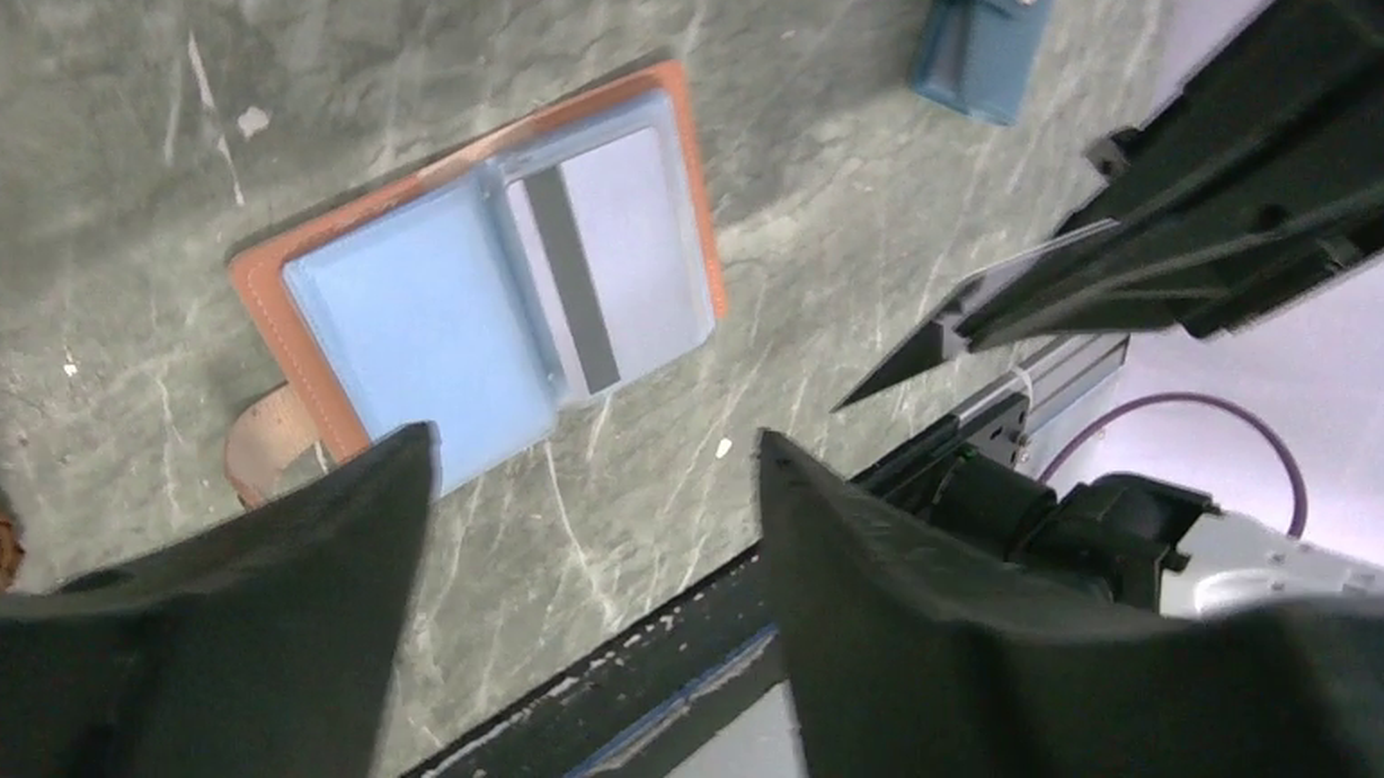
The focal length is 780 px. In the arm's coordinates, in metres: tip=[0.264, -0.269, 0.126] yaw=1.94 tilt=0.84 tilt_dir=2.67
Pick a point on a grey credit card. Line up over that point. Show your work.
Grey credit card: pixel (612, 247)
Spot straight below the gripper: (374, 308)
Gap right in the image ≈ 0.079 m
Gap up in the image ≈ 0.008 m
Image right, in the arm's axes = (cos(yaw), sin(yaw)) = (cos(1.94), sin(1.94)) = (-0.361, 0.933)
Image up, in the arm's axes = (-sin(yaw), cos(yaw)) = (-0.933, -0.361)
Move = gap right × image right + gap up × image up = 0.079 × (-0.361, 0.933) + 0.008 × (-0.933, -0.361) = (-0.036, 0.071) m
Goal = tip + move = (0.264, -0.269) + (-0.036, 0.071) = (0.228, -0.198) m
Length of the move = √((-0.036)² + 0.071²) = 0.080 m
Lined up before moving (within 0.02 m)? 0.080 ≥ 0.02, so no
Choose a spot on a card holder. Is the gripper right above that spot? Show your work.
Card holder: pixel (477, 275)
Spot straight below the gripper: (374, 308)
Gap right in the image ≈ 0.033 m
Gap up in the image ≈ 0.004 m
Image right, in the arm's axes = (cos(yaw), sin(yaw)) = (cos(1.94), sin(1.94)) = (-0.361, 0.933)
Image up, in the arm's axes = (-sin(yaw), cos(yaw)) = (-0.933, -0.361)
Move = gap right × image right + gap up × image up = 0.033 × (-0.361, 0.933) + 0.004 × (-0.933, -0.361) = (-0.016, 0.029) m
Goal = tip + move = (0.264, -0.269) + (-0.016, 0.029) = (0.248, -0.240) m
Length of the move = √((-0.016)² + 0.029²) = 0.033 m
Lined up (within 0.02 m)? 0.033 ≥ 0.02, so no
